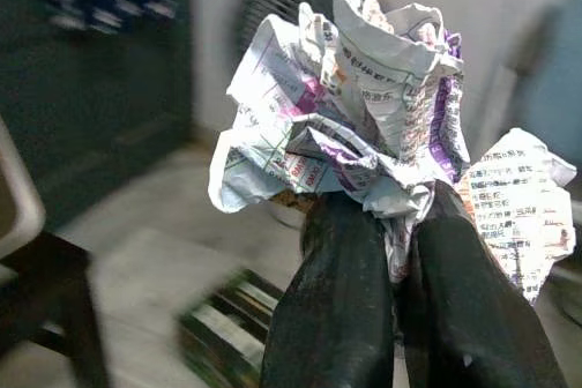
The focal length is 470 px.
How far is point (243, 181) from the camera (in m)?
0.080
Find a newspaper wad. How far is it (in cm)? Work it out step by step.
Position in the image: (516, 200)
Opposite edges: (479, 161), (570, 253)
Apparent size = sqrt((570 - 479)**2 + (253 - 161)**2) = 129 px
True size ~ 2.8 cm
Depth = focal length * true size / apparent size = 470 * 2.8 / 129 = 10.2 cm
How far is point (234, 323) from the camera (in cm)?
88.2
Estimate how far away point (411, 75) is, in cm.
7.2
